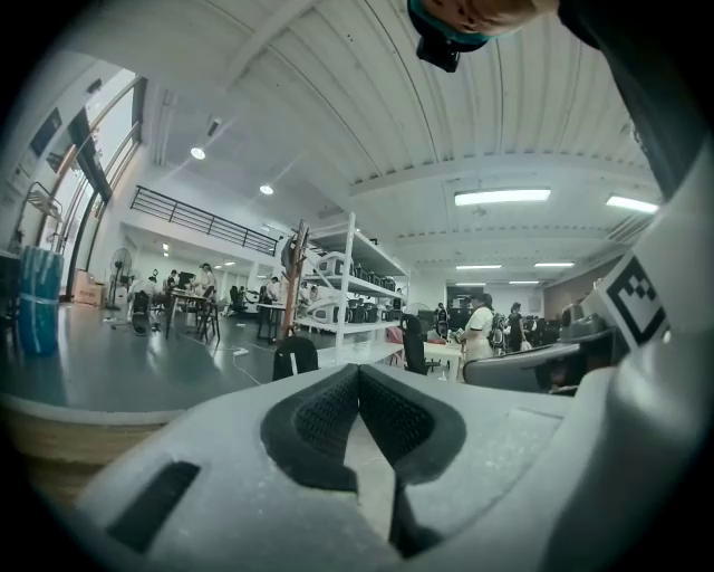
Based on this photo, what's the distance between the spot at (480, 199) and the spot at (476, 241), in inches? 76.1 in
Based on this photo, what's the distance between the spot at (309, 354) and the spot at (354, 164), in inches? 84.9 in
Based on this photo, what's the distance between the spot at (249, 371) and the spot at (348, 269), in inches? 67.7 in
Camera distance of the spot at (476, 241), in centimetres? 319.7 cm.
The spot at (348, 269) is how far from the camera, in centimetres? The spot at (348, 269) sits about 136.6 cm away.
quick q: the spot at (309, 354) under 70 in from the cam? yes
